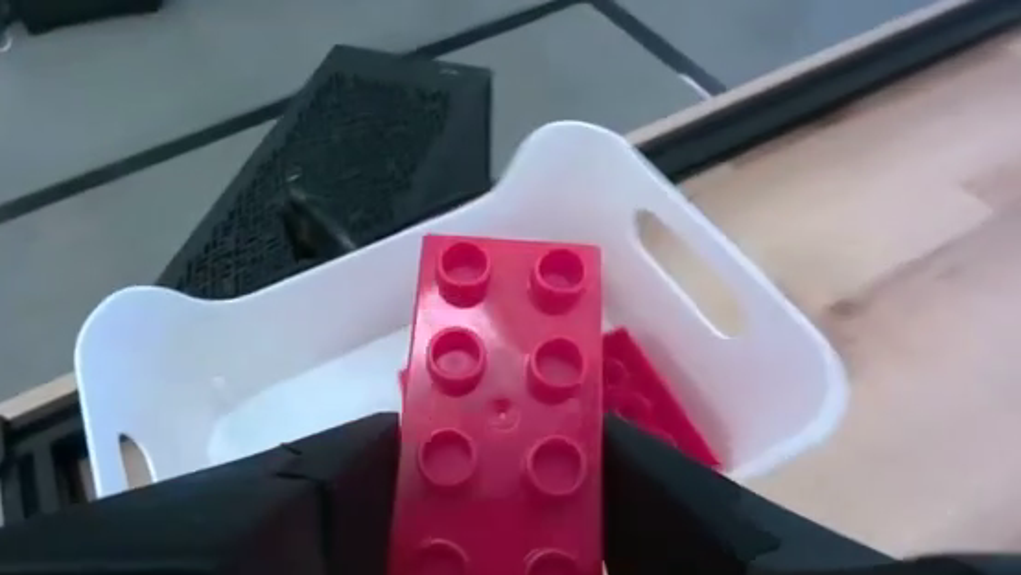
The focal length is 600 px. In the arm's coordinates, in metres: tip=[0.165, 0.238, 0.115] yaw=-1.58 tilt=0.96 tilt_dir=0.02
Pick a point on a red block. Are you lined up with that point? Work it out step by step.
Red block: pixel (502, 443)
Spot straight below the gripper: (492, 441)
Offset right in the picture ≈ 0.001 m
Offset up in the picture ≈ -0.006 m
Picture right, in the arm's axes = (cos(yaw), sin(yaw)) = (cos(-1.58), sin(-1.58)) = (-0.009, -1.000)
Picture up, in the arm's axes = (-sin(yaw), cos(yaw)) = (1.000, -0.009)
Move = offset right × picture right + offset up × picture up = 0.001 × (-0.009, -1.000) + (-0.006) × (1.000, -0.009) = (-0.006, -0.001) m
Goal = tip + move = (0.165, 0.238) + (-0.006, -0.001) = (0.159, 0.237) m
Length of the move = √((-0.006)² + (-0.001)²) = 0.006 m
Lined up (within 0.02 m)? 0.006 < 0.02, so yes
